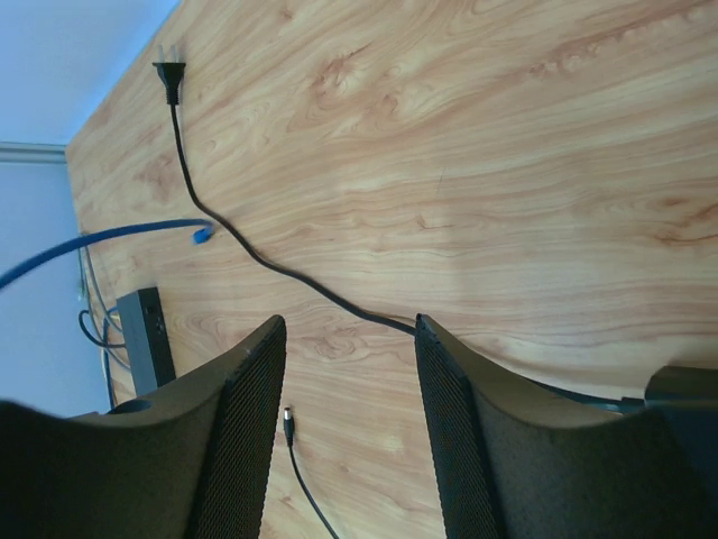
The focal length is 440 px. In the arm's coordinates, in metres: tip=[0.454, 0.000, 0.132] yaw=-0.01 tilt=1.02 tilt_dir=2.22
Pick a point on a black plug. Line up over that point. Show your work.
Black plug: at (171, 72)
Spot straight below the gripper: (504, 287)
Gap right in the image: about -0.344 m
Gap up in the image: about 0.178 m
Image right, in the arm's axes = (cos(yaw), sin(yaw)) = (cos(-0.01), sin(-0.01)) = (1.000, -0.010)
Image up, in the arm's axes = (-sin(yaw), cos(yaw)) = (0.010, 1.000)
Move = gap right * image right + gap up * image up = -0.344 * (1.000, -0.010) + 0.178 * (0.010, 1.000) = (-0.342, 0.181) m
Target = tip + move = (0.454, 0.000) + (-0.342, 0.181) = (0.112, 0.181) m
Distance to move = sqrt((-0.342)^2 + 0.181^2) = 0.387 m
Already lined up (within 0.02 m)? 0.387 >= 0.02, so no
